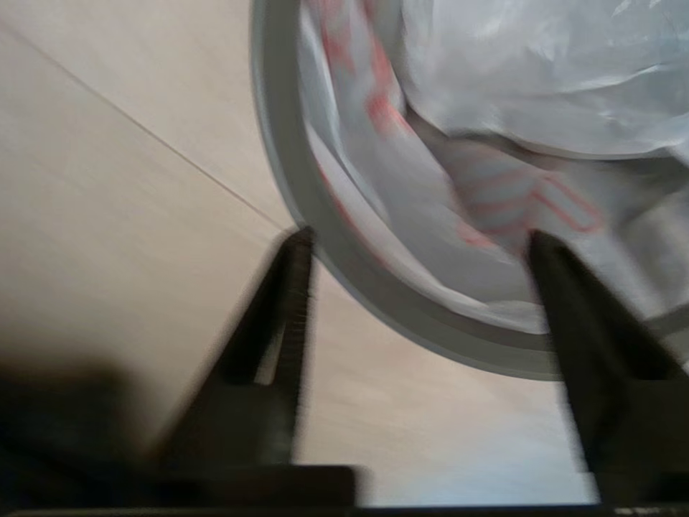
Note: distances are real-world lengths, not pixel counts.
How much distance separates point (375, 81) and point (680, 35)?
128 mm

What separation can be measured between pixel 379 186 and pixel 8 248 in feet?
1.656

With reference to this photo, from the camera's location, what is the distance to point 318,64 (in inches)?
7.61

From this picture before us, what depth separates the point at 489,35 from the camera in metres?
0.204

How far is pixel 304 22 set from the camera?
18.3cm

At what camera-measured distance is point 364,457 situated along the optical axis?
1.978ft

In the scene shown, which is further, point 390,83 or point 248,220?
point 248,220

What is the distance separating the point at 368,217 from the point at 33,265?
19.29 inches

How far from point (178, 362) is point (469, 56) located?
1.631ft

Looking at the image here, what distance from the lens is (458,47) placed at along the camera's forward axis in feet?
0.689

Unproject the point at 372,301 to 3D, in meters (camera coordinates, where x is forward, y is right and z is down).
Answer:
(0.209, 0.013, 0.019)

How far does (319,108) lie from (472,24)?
78 millimetres

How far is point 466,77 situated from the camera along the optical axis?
223mm

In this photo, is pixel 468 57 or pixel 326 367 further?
pixel 326 367

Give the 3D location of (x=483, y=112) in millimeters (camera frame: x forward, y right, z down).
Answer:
(239, 73, -77)

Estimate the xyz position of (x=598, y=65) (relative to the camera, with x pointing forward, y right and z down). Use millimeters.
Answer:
(203, 116, -88)

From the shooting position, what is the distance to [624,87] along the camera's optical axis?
20.4cm

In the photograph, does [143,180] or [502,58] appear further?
[143,180]

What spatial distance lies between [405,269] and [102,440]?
46.0 centimetres

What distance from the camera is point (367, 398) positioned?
570mm

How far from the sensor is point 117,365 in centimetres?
58.9
